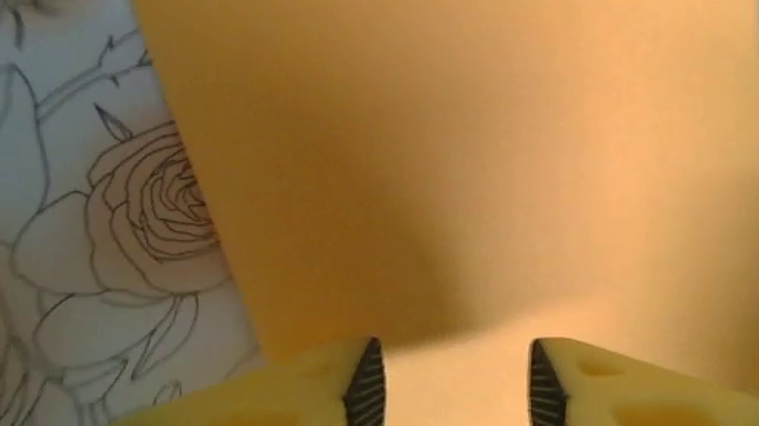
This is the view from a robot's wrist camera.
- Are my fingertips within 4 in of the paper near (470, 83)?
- Yep.
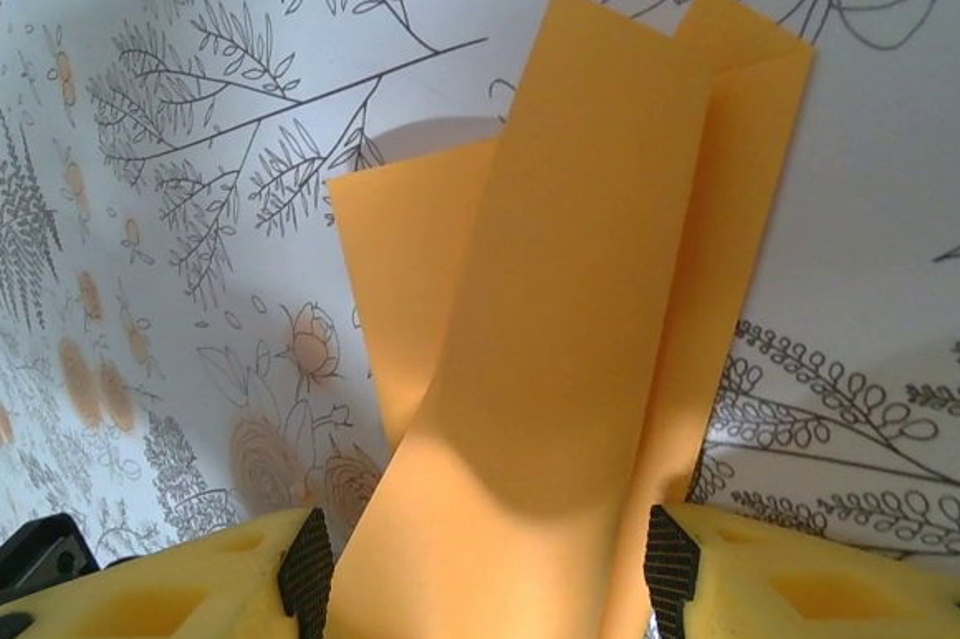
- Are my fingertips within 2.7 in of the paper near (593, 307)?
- Yep.
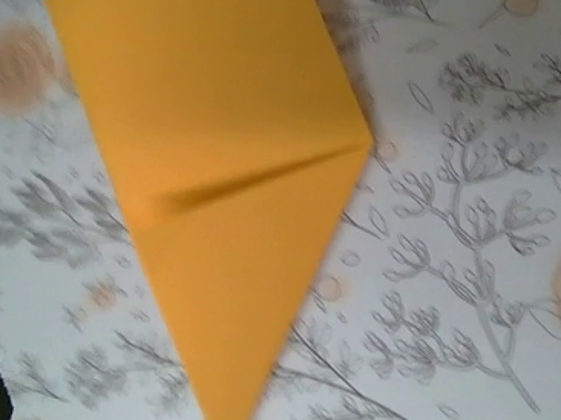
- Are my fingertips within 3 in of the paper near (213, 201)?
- Nope.
